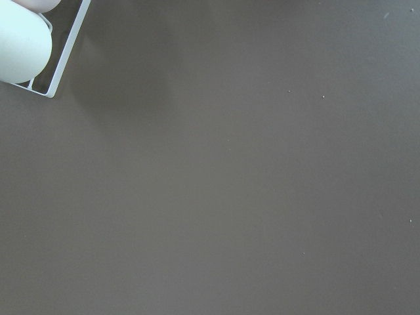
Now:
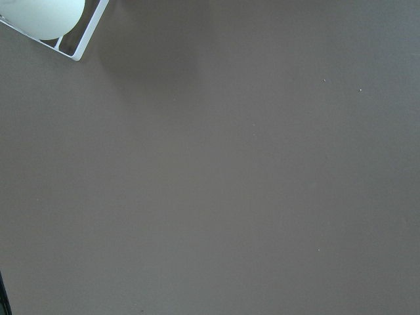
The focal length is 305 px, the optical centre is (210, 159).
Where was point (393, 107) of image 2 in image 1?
[355, 109]
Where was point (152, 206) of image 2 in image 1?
[139, 230]
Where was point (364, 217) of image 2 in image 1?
[343, 216]
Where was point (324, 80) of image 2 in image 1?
[288, 91]
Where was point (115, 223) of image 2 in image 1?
[104, 252]
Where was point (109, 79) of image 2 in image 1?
[84, 112]
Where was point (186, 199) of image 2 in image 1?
[172, 219]
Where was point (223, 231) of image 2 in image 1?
[211, 247]
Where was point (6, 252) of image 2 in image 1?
out of view
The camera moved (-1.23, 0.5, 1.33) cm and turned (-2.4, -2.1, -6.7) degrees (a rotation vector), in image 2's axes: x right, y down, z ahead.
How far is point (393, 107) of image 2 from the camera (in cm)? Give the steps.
Match in image 1: (355, 109)
Lens distortion: small
With the camera's turn undone = (355, 109) rotated by (2.4, 2.1, 6.7) degrees = (376, 113)
Parallax in x = 376 − 393 = -17 px
Pixels from centre = 376 − 210 = 166 px
Depth = (focal length × move right − pixels from centre × move ahead) / parallax = (305 × (-1.23) − 166 × 1.33) / (-17) = (-375.15 − 220.78) / (-17) = -595.93 / (-17) = 35.1 cm
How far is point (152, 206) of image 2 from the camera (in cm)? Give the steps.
Match in image 1: (139, 230)
Lens distortion: small
With the camera's turn undone = (139, 230) rotated by (2.4, 2.1, 6.7) degrees = (144, 208)
Parallax in x = 144 − 152 = -8 px, too small to triangulate
Depth ≈ 36.3 cm
